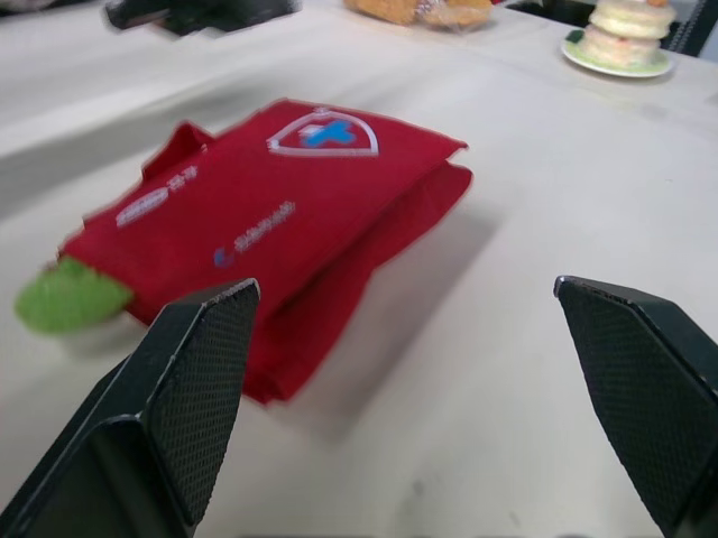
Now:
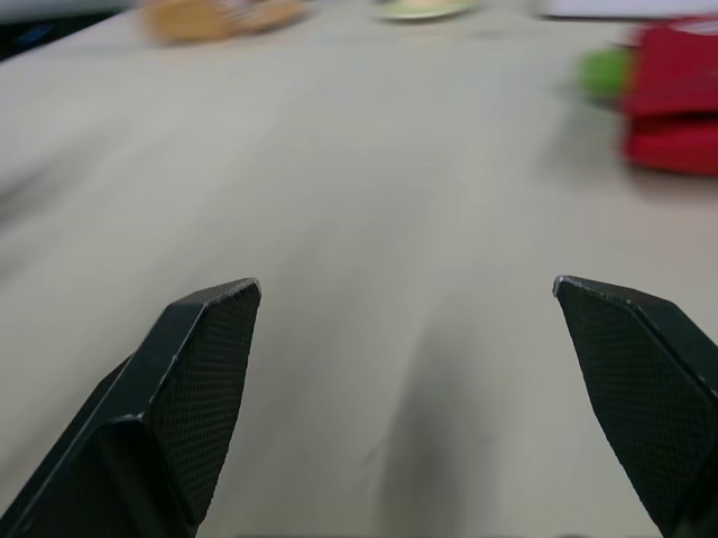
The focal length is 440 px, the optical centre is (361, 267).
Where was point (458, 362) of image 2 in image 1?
[515, 440]
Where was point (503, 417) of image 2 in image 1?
[535, 501]
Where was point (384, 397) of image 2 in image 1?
[448, 442]
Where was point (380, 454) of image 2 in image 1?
[431, 485]
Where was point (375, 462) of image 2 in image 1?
[426, 489]
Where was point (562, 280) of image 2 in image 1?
on the gripper
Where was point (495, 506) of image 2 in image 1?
out of view
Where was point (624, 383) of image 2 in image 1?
on the gripper
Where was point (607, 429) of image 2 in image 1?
on the gripper
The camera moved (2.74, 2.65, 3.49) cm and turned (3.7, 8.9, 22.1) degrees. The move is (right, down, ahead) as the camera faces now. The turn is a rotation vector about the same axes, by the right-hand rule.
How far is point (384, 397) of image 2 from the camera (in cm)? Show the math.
Same point in image 1: (448, 442)
Lens distortion: small
Corrected for the turn = (448, 442) rotated by (-3.7, -8.9, -22.1) degrees = (446, 436)
Disparity in x = 446 - 384 = 62 px
Pixels from centre = 446 - 361 = 85 px
Depth = (focal length * move right - pixels from centre * move ahead) / disparity = (440 * 2.74 - 85 * 3.49) / 62 = (1205.6 - 296.65) / 62 = 908.95 / 62 = 14.7 cm
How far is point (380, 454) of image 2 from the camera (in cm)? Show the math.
Same point in image 1: (431, 485)
Lens distortion: small
Corrected for the turn = (431, 485) rotated by (-3.7, -8.9, -22.1) degrees = (447, 484)
Disparity in x = 447 - 380 = 67 px
Pixels from centre = 447 - 361 = 86 px
Depth = (focal length * move right - pixels from centre * move ahead) / disparity = (440 * 2.74 - 86 * 3.49) / 67 = (1205.6 - 300.14) / 67 = 905.46 / 67 = 13.5 cm
